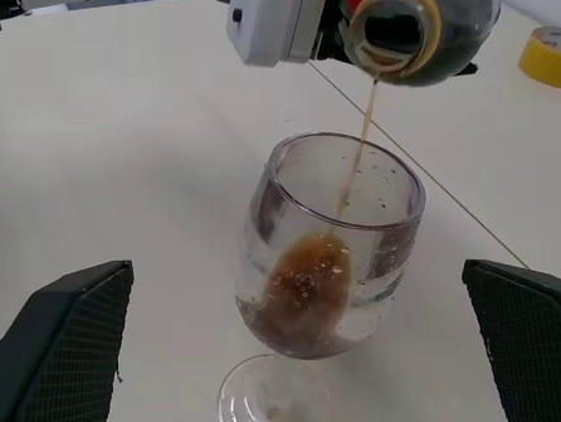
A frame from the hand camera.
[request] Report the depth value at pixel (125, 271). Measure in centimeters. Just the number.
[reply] 9.3
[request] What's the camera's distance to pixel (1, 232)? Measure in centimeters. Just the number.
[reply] 35.7
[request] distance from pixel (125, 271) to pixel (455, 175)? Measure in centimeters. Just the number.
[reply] 41.8
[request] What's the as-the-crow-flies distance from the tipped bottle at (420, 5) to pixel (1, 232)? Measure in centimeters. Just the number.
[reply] 32.9
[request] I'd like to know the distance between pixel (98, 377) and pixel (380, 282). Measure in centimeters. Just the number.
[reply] 13.3
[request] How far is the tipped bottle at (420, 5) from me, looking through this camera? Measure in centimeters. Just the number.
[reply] 15.9
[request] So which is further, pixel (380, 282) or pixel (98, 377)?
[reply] pixel (380, 282)
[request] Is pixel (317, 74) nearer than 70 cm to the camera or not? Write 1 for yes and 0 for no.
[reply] 1
